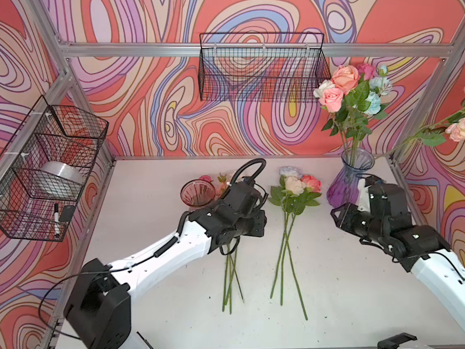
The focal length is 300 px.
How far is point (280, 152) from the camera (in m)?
1.274
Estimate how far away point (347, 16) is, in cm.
88.3
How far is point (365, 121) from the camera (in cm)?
85.1
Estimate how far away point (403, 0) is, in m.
0.841
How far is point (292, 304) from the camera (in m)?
0.865
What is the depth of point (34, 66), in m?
0.823
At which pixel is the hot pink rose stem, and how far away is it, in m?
(367, 71), 0.881 m
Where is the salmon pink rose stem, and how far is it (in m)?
(345, 78), 0.779 m
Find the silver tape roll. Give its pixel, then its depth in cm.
(56, 172), 74.9 cm
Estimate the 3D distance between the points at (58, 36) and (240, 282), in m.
0.900
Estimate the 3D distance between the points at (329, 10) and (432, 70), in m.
0.425
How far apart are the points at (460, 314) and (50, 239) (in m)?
0.820
